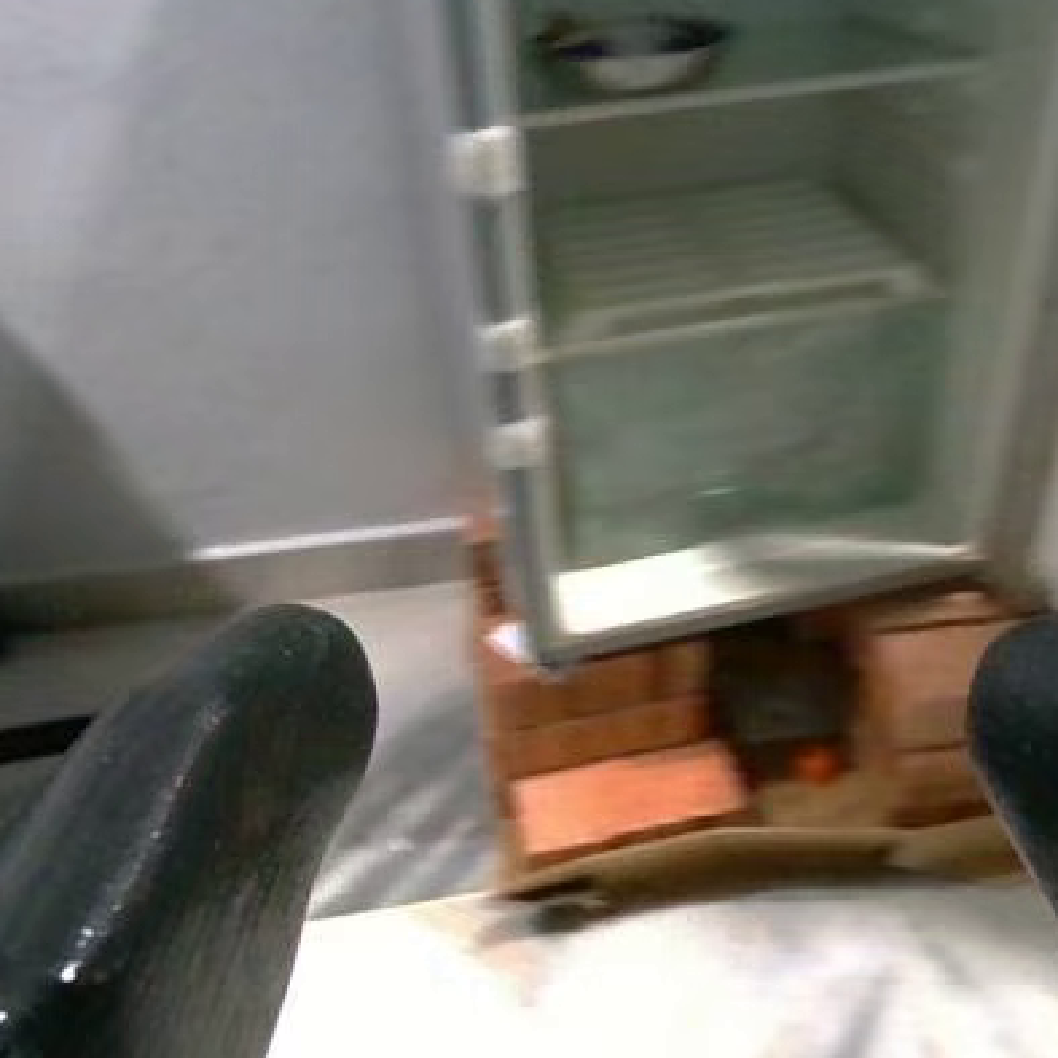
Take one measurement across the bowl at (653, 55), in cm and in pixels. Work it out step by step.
Actual size ≈ 12.7 cm
Edges: (543, 55), (718, 55)
Size in the image = 718 - 543 = 175 px
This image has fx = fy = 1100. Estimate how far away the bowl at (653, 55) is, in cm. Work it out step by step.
Distance from the camera = focal length * actual size / size in the image = 1100 * 12.7 / 175 = 79.8 cm
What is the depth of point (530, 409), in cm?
79.3
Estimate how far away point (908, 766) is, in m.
0.947
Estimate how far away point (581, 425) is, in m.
0.895
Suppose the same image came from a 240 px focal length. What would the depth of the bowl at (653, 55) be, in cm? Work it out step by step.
Distance from the camera = focal length * actual size / size in the image = 240 * 12.7 / 175 = 17.4 cm
